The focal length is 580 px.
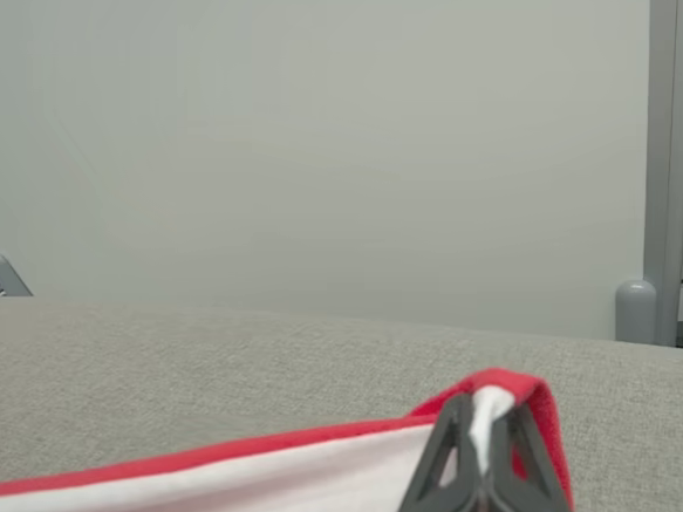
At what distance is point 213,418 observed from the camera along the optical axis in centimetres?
28.0

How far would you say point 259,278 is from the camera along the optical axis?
2.534 ft

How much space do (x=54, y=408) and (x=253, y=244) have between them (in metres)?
0.431

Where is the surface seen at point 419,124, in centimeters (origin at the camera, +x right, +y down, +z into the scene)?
(7.2, -11.8, 55.2)

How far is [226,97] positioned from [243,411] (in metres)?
0.442

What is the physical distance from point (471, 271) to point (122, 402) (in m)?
0.377

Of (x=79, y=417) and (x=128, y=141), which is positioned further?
(x=128, y=141)

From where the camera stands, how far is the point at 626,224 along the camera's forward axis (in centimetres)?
48.9

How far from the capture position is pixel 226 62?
633 millimetres

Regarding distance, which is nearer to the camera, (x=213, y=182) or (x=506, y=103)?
(x=506, y=103)

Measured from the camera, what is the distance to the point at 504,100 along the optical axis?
498 mm

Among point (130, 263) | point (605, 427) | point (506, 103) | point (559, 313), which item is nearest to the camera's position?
point (605, 427)

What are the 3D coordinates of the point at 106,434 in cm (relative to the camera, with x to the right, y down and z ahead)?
(-10.9, 8.5, 29.2)

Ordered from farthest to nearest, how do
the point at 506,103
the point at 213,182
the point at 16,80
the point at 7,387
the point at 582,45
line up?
the point at 16,80 → the point at 213,182 → the point at 506,103 → the point at 582,45 → the point at 7,387

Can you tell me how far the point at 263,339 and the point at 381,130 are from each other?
294mm

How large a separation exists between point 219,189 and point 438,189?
10.80 inches

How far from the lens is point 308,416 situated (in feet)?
0.861

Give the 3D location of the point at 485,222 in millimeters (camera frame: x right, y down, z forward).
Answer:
(137, -34, 562)

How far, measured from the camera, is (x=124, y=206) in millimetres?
834

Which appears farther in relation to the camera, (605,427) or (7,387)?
(7,387)

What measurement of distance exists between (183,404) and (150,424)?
0.017 meters

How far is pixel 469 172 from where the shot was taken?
547mm

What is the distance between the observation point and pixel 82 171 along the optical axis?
83.7cm
